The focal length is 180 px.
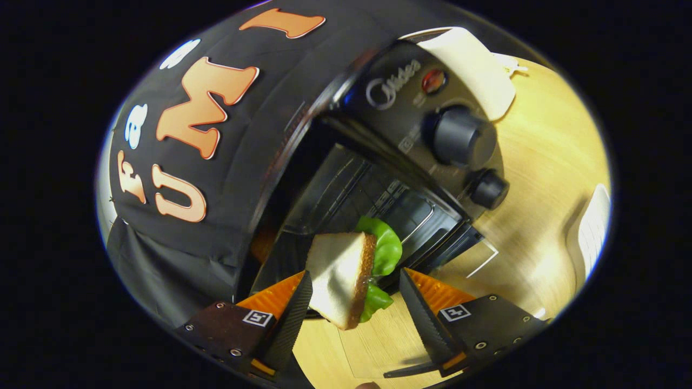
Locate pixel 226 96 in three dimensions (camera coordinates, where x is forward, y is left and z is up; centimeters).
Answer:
(29.9, 33.8, 32.6)

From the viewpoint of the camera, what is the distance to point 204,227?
570 millimetres

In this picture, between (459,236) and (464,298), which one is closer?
(464,298)

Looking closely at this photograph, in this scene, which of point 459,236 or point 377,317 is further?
point 377,317

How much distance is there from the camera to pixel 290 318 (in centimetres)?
7.8

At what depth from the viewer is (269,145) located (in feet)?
1.483

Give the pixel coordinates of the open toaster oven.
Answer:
[378, 162]

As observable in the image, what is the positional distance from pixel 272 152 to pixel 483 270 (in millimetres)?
556

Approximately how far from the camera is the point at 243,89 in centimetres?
30.9

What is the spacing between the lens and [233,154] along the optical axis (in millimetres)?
432

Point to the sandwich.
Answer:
[340,278]

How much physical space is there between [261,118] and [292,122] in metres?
0.090

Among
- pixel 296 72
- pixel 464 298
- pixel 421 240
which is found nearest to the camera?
pixel 464 298

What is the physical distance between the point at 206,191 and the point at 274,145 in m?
0.328

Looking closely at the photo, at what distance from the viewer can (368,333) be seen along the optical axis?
185 mm

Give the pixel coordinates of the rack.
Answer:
[367, 197]

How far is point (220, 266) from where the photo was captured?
0.687m

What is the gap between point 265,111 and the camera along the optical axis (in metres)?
0.379

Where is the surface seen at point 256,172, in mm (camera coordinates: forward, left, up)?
(497, 300, 107)

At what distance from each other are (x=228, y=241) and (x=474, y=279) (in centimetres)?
88.9
